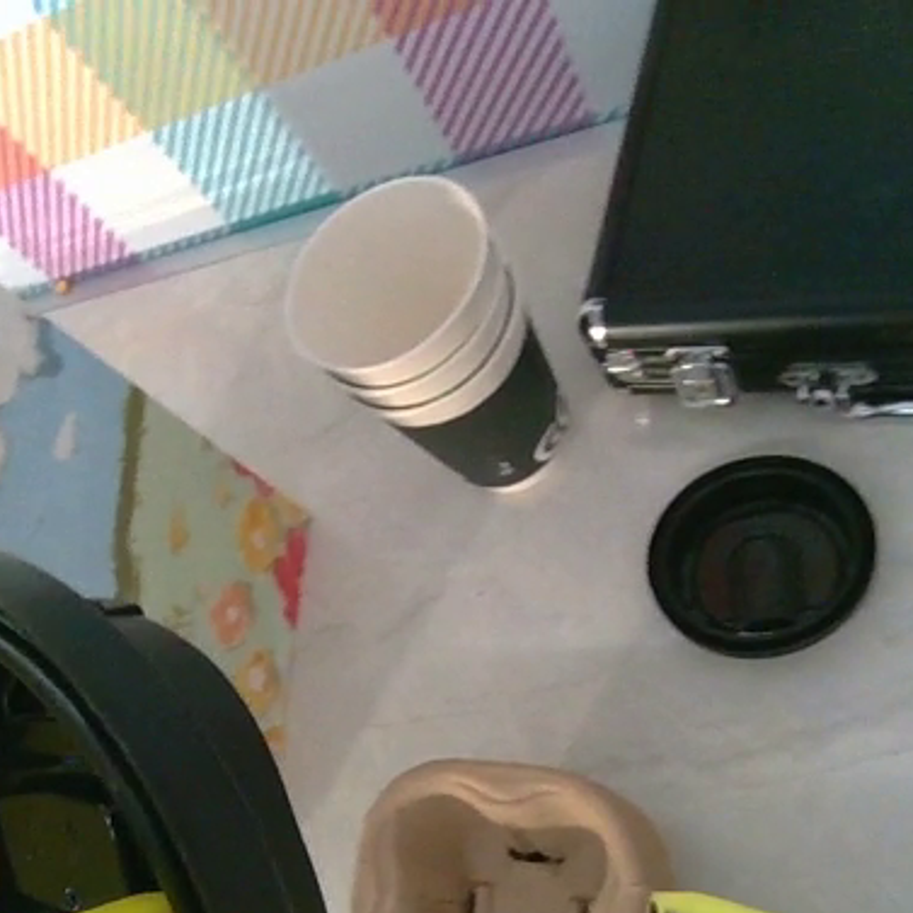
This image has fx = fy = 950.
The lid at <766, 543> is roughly 3.4 inches across.
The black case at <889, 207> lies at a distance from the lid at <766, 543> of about 5.4 inches.
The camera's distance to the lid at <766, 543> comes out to 15.8 inches.
